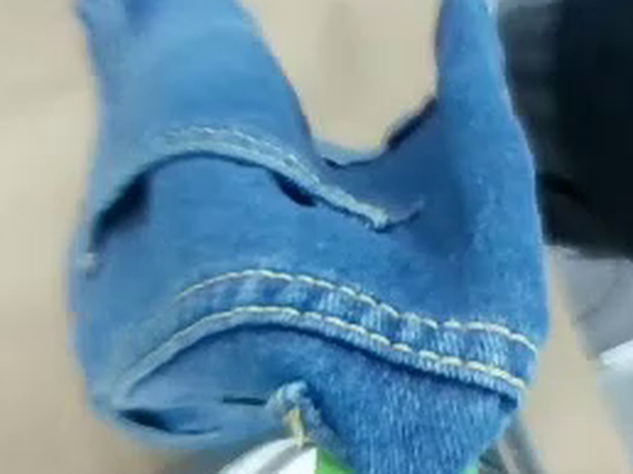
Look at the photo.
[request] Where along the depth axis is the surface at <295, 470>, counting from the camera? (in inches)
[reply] 22.3
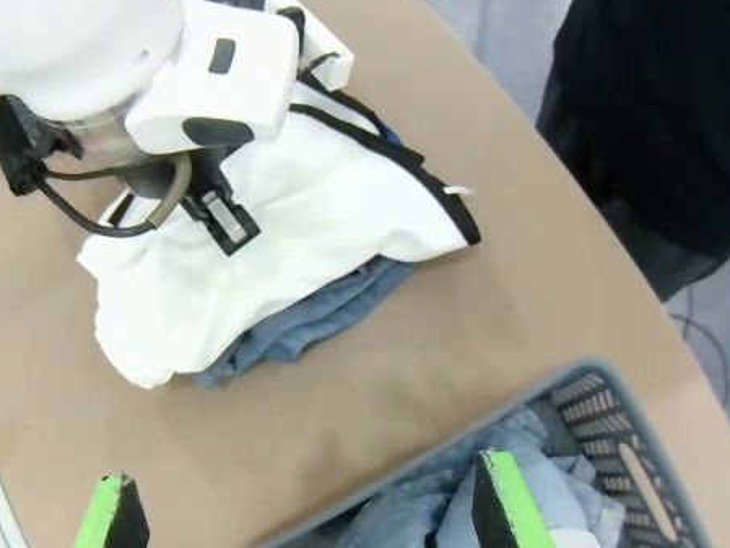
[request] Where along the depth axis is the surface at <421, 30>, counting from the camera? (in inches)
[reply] 22.6
